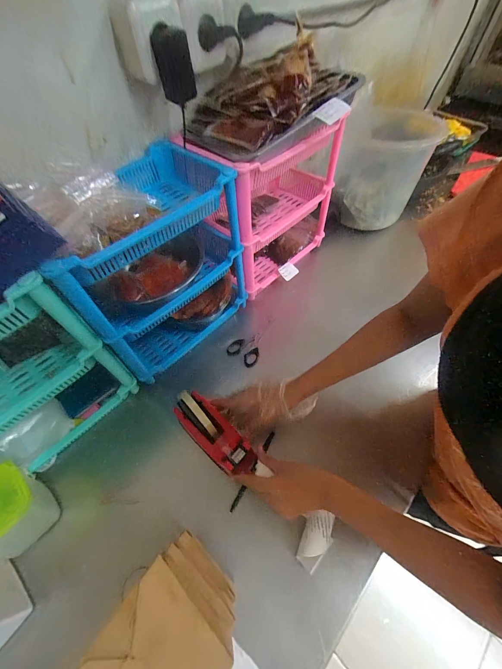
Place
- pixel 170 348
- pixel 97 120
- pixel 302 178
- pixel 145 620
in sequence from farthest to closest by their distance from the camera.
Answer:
pixel 302 178 → pixel 170 348 → pixel 97 120 → pixel 145 620

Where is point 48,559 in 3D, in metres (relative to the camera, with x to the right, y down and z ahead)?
(-0.330, 0.366, 0.433)

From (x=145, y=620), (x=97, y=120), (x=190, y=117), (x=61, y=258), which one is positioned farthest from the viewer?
(x=190, y=117)

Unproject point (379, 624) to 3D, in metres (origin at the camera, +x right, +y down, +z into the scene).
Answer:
(0.423, 0.952, 0.873)

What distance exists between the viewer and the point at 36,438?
48.5 centimetres

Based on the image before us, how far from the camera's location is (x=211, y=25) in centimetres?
38.1

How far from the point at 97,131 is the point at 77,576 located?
2.381ft

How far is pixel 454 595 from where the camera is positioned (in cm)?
29.2

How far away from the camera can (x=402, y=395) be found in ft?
1.888

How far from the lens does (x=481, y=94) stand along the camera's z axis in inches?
54.87

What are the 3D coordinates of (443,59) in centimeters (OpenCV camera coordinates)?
(78.2, -112.0, 108.2)

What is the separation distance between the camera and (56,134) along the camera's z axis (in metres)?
0.374

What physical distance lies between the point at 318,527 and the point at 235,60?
751 mm

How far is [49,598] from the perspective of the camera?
0.405 meters

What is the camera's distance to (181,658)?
221mm

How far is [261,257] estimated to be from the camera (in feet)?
2.477

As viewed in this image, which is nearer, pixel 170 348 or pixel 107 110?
pixel 107 110

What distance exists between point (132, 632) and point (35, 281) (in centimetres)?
35.2

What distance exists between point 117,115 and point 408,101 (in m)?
1.344

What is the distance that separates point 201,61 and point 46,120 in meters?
0.248

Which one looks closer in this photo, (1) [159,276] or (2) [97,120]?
(2) [97,120]

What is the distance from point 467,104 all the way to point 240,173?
73.04 inches

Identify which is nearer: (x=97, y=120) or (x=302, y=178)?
(x=97, y=120)
